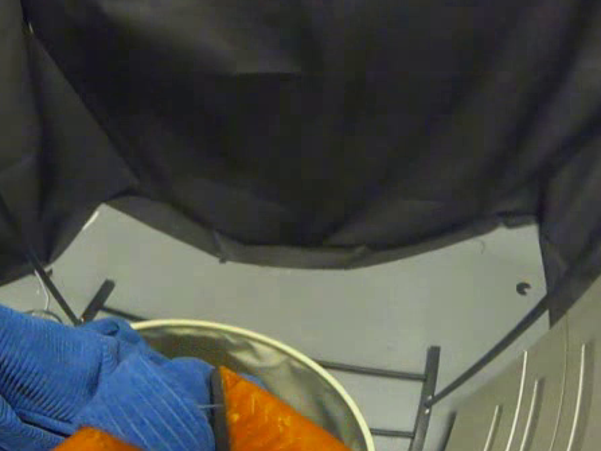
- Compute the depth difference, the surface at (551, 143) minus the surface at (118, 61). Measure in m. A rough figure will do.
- about 0.17 m
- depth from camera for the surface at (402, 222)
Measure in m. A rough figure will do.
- about 1.06 m
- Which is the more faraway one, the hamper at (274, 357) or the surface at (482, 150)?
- the surface at (482, 150)
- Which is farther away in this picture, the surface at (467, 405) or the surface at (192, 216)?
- the surface at (192, 216)
